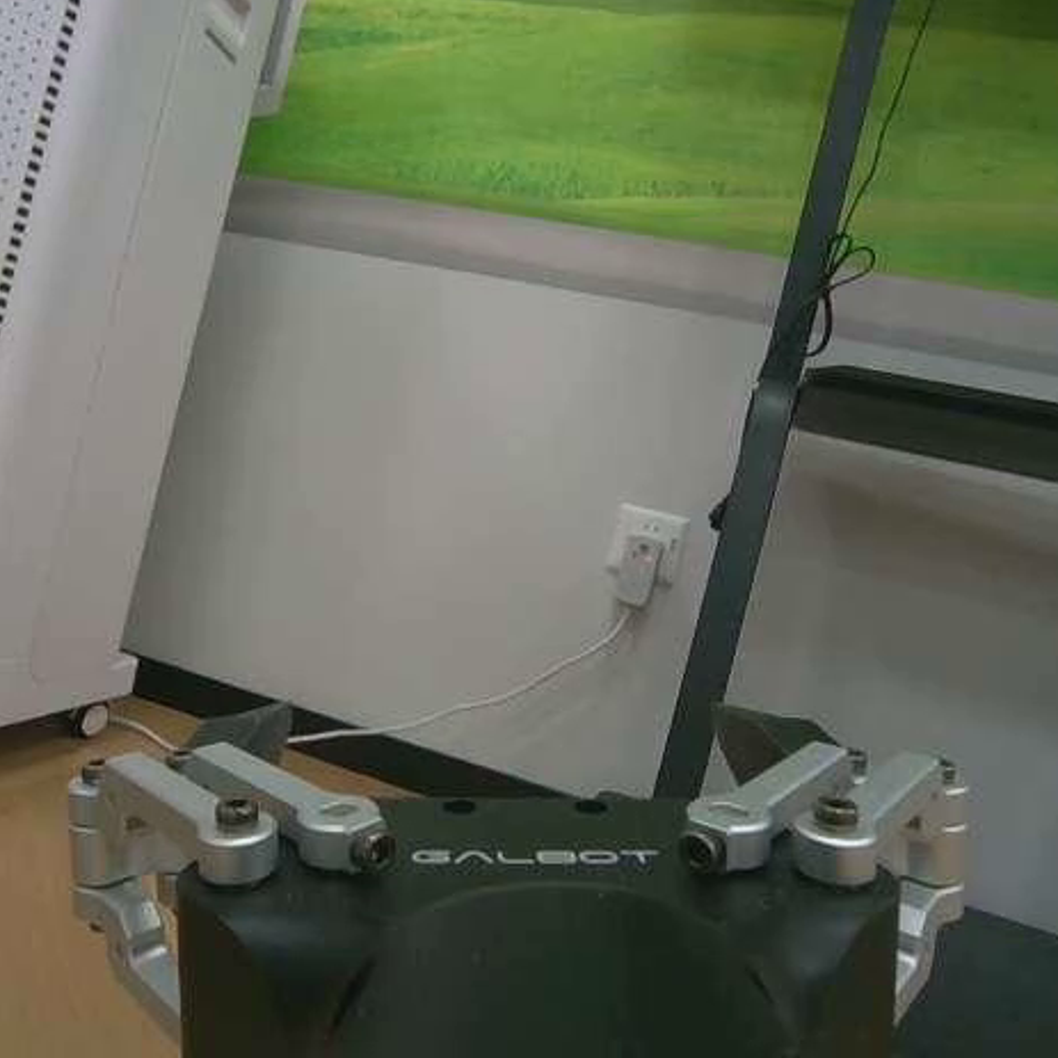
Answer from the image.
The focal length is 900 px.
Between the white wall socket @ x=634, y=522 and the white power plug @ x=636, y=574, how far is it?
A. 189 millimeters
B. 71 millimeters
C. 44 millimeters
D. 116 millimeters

B.

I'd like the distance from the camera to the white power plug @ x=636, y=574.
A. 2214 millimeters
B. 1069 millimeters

B.

